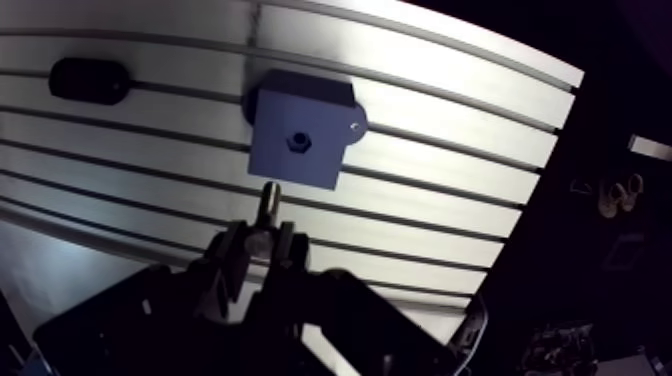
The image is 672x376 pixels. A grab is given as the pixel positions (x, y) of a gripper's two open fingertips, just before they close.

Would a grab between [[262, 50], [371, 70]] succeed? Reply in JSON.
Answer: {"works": false, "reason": "misses"}

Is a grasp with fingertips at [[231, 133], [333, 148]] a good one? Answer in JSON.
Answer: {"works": false, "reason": "finger_hits_object"}

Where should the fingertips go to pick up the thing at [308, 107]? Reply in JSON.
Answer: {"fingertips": [[250, 117], [353, 137]]}

